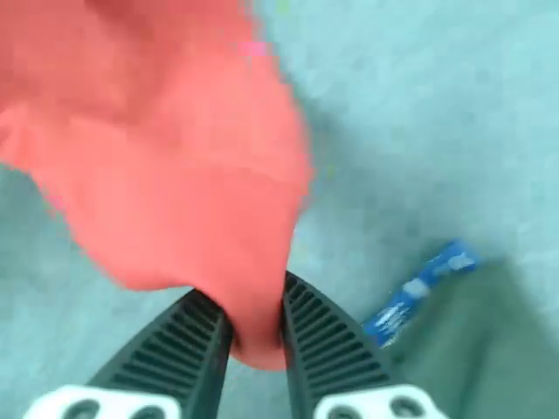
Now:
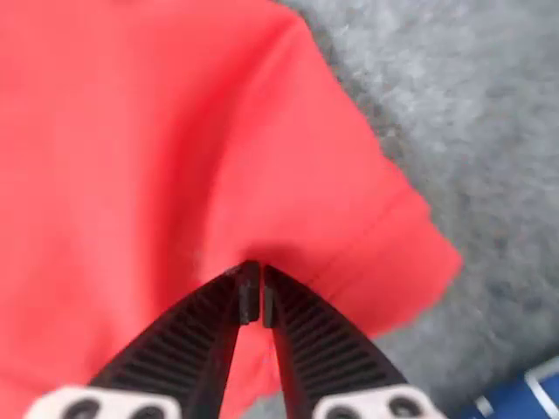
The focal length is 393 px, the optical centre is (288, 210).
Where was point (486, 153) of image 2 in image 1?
[364, 173]
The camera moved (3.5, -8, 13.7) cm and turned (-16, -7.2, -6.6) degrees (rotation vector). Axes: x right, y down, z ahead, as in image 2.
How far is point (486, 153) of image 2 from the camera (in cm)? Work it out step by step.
Same point in image 1: (364, 173)
Lens distortion: small
With the camera's turn undone = (364, 173) rotated by (16, 7.2, 6.6) degrees = (435, 66)
Shift in y = 66 - 153 = -87 px
Pixels from centre = 66 - 210 = -144 px
Depth = (focal length * move down - pixels from centre * move ahead) / shift = (393 * (-8) - (-144) * 13.7) / (-87) = (-3144 - (-1972.8)) / (-87) = -1171.2 / (-87) = 13.5 cm
